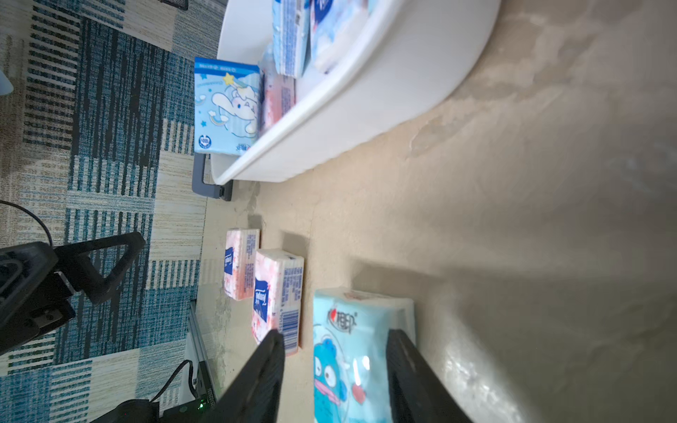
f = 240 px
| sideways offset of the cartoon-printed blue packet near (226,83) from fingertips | 9.5 cm left |
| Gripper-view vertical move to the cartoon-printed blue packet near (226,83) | up |
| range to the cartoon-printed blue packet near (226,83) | 20.6 cm |
